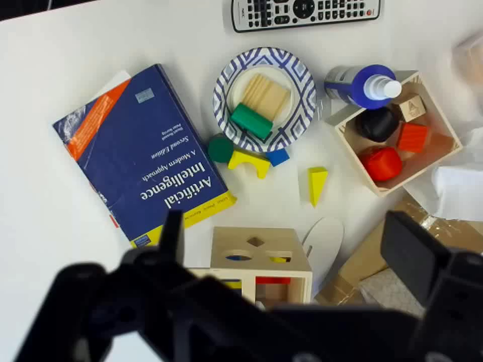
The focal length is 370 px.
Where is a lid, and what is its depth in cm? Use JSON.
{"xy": [248, 286], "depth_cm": 51.8}
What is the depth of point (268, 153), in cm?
57.7
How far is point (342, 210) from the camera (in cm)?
61.8
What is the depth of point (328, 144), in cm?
58.8
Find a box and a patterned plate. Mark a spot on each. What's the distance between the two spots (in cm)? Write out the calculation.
Box: pixel (262, 249), depth ~ 56.3 cm
Patterned plate: pixel (308, 95), depth ~ 54.3 cm
Gap across the image ~ 23.9 cm
Depth gap = 56.3 - 54.3 = 2.0 cm
Straight-line distance = sqrt(gap across the image**2 + depth gap**2) = sqrt(23.9**2 + 2.0**2) = 24.0 cm
